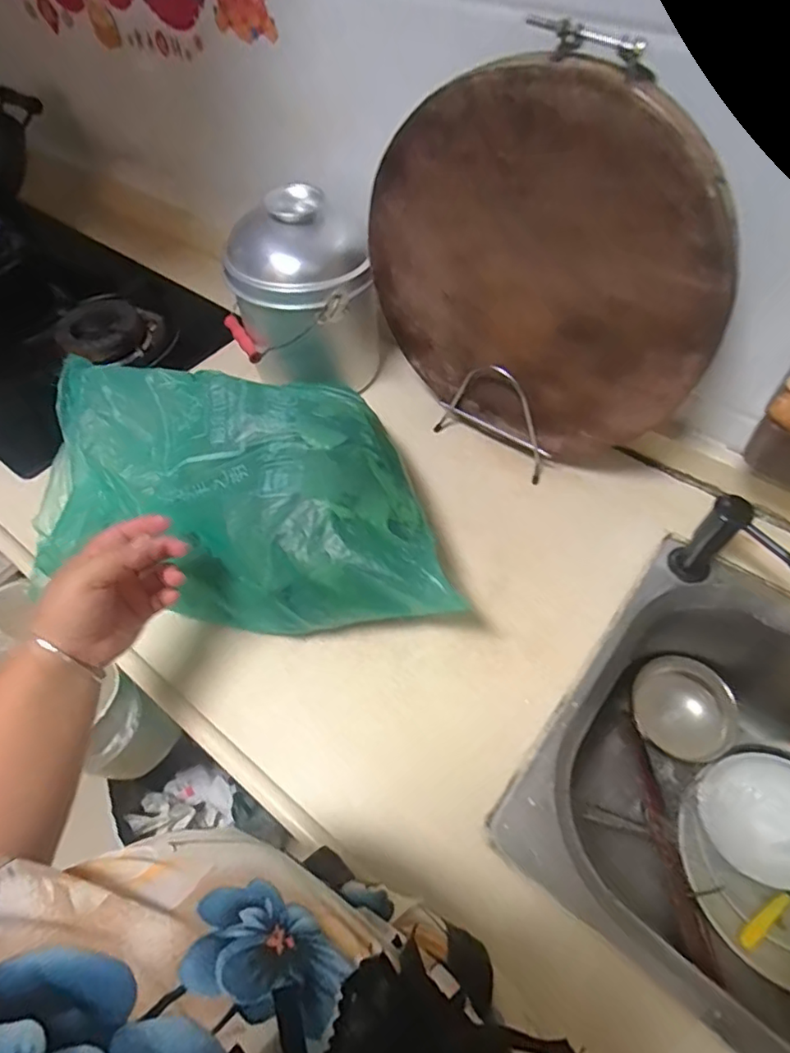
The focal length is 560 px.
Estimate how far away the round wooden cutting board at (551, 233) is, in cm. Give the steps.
Edges: (551, 54), (551, 458)
True size: about 40.5 cm
Size in pixels = 458 - 54 = 404 px
Distance from the camera = focal length * true size / size in pixels = 560 * 40.5 / 404 = 56.1 cm
